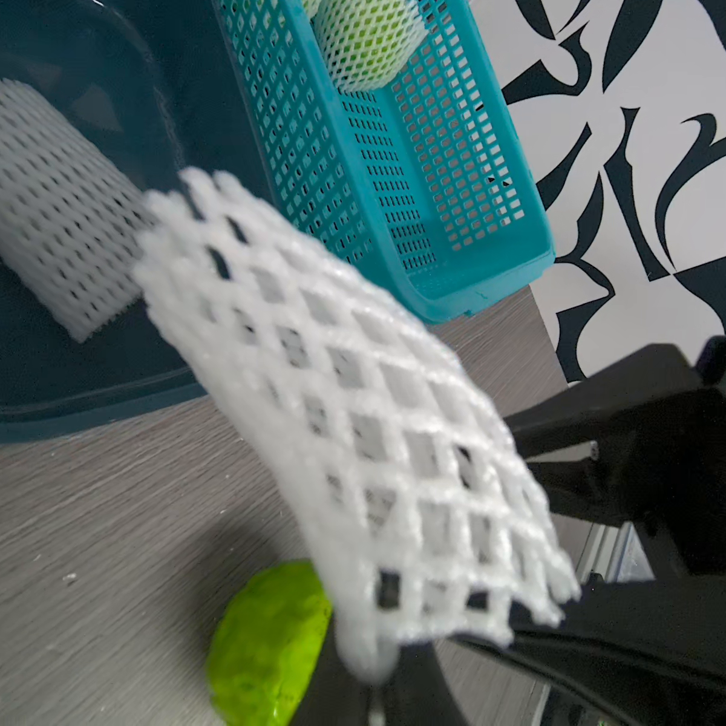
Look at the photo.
How much more must the gripper move forward for its fingers to be level with the teal perforated basket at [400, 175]?
Options: 0.88 m | 0.39 m | 0.58 m

0.39 m

lateral offset of the teal perforated basket from the gripper fingers?
Options: 0.03 m right | 0.03 m left

0.03 m right

According to the camera on the gripper, do we move up or down to point at the teal perforated basket?
Options: up | down

up

